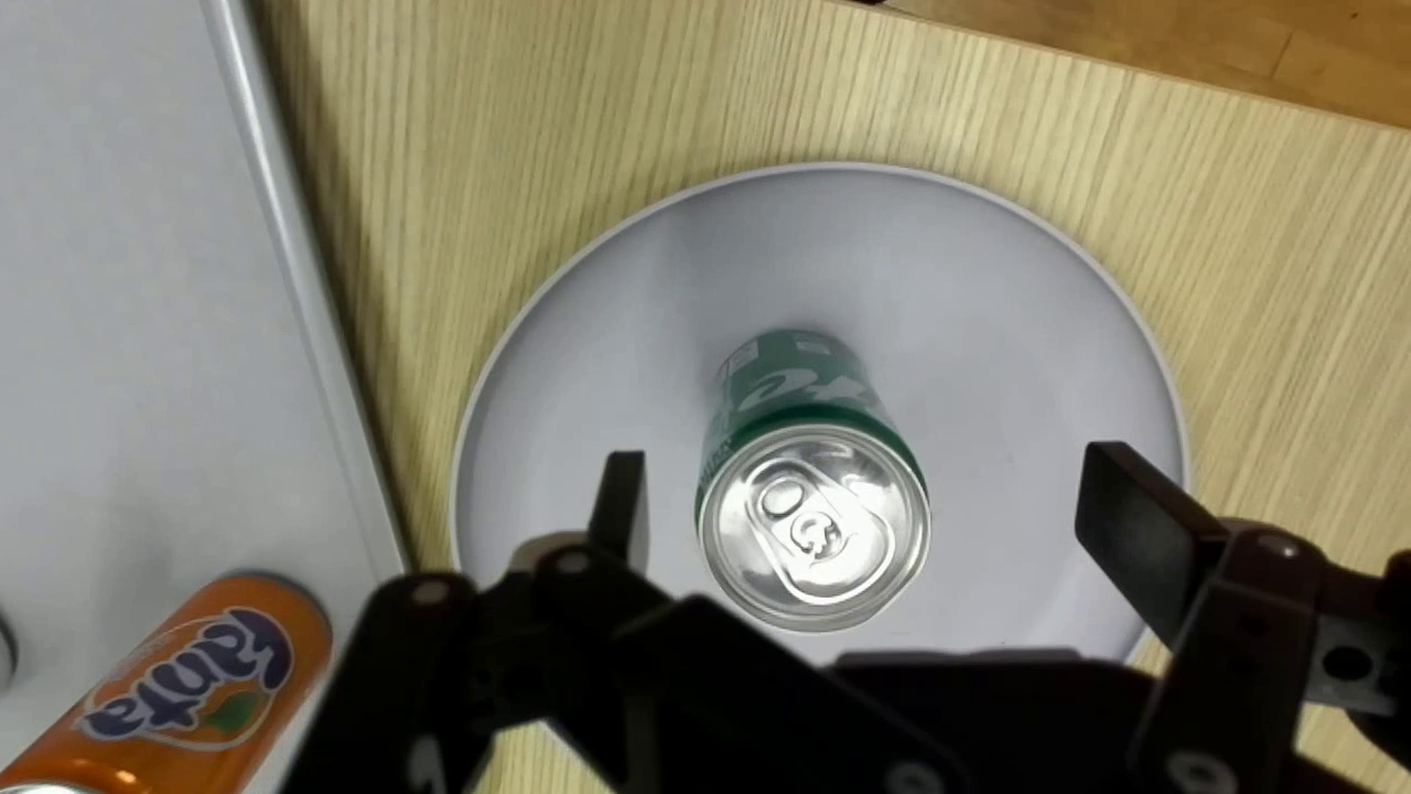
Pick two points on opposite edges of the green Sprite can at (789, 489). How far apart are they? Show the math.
Actual span ≈ 5.4 cm
Edge pixels: (699, 541), (896, 430)
Span in the image = √((896 - 699)² + (541 - 430)²) = 226 px
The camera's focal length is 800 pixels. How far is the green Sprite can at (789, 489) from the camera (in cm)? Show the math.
Depth = focal length × actual span / span in the image = 800 × 5.4 / 226 = 19.1 cm
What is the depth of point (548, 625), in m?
0.10
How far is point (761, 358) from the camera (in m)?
0.25
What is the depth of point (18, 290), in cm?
27.3
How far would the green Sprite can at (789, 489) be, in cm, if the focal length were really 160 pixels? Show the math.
Depth = focal length × actual span / span in the image = 160 × 5.4 / 226 = 3.8 cm
